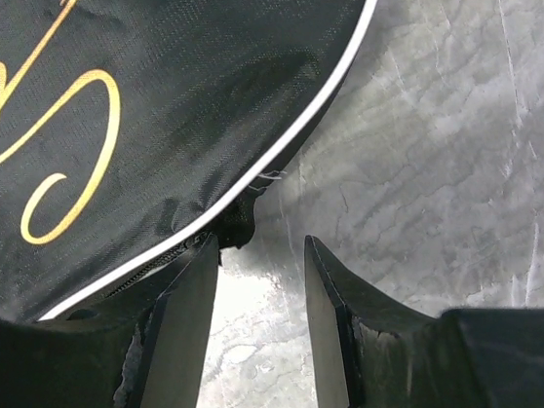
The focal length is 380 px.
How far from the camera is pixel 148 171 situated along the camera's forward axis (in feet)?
0.433

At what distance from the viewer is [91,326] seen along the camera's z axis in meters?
0.063

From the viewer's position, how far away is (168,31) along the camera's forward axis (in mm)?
118

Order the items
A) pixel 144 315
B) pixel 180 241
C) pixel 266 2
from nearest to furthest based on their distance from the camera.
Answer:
pixel 144 315, pixel 266 2, pixel 180 241

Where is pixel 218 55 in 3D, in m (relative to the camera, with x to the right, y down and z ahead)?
(-0.017, -0.046, 0.119)

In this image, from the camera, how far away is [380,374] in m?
0.052

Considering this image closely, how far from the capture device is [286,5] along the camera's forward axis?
4.51 inches

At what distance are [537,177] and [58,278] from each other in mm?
182

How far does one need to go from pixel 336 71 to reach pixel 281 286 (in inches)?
3.59

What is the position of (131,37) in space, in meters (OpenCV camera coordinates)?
(-0.045, -0.053, 0.120)

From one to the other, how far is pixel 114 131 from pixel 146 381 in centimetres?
8.7

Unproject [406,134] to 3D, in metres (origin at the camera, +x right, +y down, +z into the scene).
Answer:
(0.050, -0.026, 0.141)

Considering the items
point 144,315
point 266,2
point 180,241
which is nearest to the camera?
point 144,315

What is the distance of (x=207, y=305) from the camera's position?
127 mm

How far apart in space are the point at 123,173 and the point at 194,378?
0.071 m

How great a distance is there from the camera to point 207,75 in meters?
0.121

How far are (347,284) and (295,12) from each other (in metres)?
0.081

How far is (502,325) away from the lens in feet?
0.107

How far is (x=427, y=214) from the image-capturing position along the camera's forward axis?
146mm

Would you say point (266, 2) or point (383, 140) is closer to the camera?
point (266, 2)

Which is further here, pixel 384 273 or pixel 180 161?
pixel 384 273

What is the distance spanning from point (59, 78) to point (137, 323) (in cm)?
9.7
